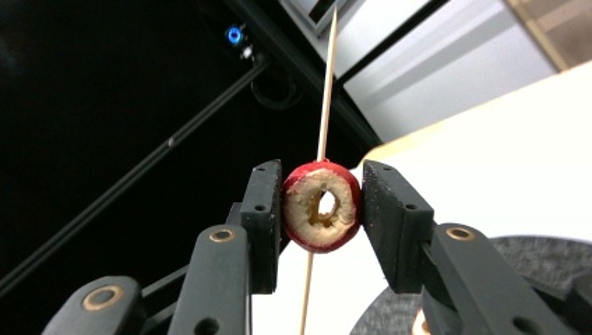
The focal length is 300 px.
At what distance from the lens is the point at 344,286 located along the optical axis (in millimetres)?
334

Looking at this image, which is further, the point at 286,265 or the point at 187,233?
the point at 187,233

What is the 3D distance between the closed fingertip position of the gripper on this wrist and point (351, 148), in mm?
1588

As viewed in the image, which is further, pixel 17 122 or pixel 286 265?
pixel 17 122

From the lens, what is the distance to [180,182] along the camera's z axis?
1.276 m

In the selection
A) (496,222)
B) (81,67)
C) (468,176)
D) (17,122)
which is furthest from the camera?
(81,67)

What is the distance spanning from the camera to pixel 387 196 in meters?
0.080

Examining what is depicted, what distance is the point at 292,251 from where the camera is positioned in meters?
0.523

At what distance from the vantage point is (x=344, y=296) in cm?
32.1

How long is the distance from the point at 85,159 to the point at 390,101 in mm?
1495

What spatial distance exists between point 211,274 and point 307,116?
162.9cm

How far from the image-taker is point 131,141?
121.5cm

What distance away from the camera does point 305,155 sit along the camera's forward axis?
1.607 metres

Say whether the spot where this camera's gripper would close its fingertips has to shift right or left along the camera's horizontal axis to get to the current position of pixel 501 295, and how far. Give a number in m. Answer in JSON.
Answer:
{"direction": "right", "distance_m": 0.025}

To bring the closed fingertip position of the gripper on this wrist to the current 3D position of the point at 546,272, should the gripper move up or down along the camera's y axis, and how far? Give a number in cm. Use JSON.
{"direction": "down", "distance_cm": 5.3}

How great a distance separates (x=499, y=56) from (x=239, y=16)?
1180mm

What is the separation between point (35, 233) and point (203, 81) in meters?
0.861

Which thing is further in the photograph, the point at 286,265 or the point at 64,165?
the point at 64,165

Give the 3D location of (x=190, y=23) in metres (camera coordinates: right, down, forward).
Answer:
(-0.496, -0.682, 1.428)

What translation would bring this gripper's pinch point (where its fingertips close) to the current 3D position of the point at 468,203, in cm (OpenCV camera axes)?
(15.4, 2.7, 17.2)

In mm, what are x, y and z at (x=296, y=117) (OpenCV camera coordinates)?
(7, -262, 1623)

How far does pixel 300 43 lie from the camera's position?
5.105 ft

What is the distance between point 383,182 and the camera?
8.5cm

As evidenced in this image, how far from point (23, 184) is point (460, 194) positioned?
1313 millimetres

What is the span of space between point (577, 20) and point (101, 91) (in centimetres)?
181.4

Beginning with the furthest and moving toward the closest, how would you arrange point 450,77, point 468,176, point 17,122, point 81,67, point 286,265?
point 450,77 > point 81,67 > point 17,122 > point 286,265 > point 468,176

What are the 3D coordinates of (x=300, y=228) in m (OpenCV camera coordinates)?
(0.002, 0.019, 0.094)
